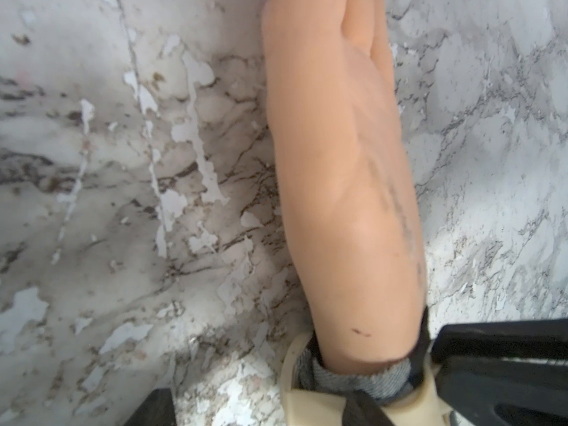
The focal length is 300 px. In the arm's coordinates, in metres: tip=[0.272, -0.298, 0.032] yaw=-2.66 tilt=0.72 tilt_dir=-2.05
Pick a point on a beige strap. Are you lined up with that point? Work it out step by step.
Beige strap: pixel (315, 407)
Where the gripper would land if it went straight down: (223, 372)
Gap right in the image ~ 0.022 m
Gap up in the image ~ -0.007 m
Image right, in the arm's axes = (cos(yaw), sin(yaw)) = (cos(-2.66), sin(-2.66)) = (-0.886, -0.463)
Image up, in the arm's axes = (-sin(yaw), cos(yaw)) = (0.463, -0.886)
Move = gap right * image right + gap up * image up = 0.022 * (-0.886, -0.463) + (-0.007) * (0.463, -0.886) = (-0.023, -0.004) m
New position = tip + move = (0.272, -0.298) + (-0.023, -0.004) = (0.249, -0.302) m
Length of the move = sqrt((-0.023)**2 + (-0.004)**2) = 0.023 m
Lined up (within 0.02 m)? 0.023 >= 0.02, so no
